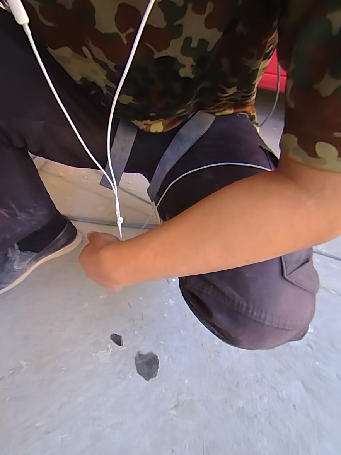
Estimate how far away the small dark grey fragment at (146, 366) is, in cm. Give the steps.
Opposite edges: (148, 352), (147, 381)
Real span ≈ 5.5 cm
Span in the image = √((148 − 147)² + (381 − 352)²) = 29 px
Focal length ≈ 230 px
Distance from the camera = focal length × real span ÷ span in the image = 230 × 5.5 ÷ 29 = 43.6 cm
